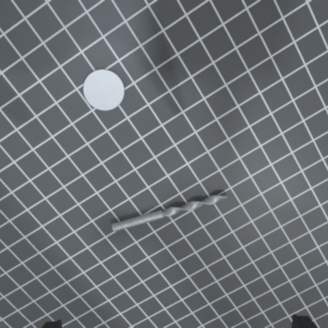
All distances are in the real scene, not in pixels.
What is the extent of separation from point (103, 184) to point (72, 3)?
10.2cm

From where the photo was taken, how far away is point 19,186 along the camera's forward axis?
219mm

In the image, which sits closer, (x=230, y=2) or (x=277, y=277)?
(x=230, y=2)

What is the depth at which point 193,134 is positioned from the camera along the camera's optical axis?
8.21 inches

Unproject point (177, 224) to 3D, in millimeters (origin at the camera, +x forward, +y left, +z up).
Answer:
(230, -9, -39)

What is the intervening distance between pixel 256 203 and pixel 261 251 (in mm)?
37

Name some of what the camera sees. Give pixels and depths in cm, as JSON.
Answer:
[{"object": "coin", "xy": [104, 89], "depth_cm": 19.7}]

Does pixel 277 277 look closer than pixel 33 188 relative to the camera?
No

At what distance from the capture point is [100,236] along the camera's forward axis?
0.232m

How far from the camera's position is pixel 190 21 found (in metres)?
0.187

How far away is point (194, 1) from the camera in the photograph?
18.3cm

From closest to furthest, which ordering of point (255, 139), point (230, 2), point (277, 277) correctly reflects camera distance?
point (230, 2) < point (255, 139) < point (277, 277)

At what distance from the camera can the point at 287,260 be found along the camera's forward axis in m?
0.241

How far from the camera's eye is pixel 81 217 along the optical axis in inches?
8.92

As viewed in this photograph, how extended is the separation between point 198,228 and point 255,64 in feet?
0.353

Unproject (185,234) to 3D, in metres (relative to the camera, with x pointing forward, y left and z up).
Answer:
(0.233, -0.014, -0.047)

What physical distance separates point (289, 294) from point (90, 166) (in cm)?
16.7

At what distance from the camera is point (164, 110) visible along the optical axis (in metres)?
0.203
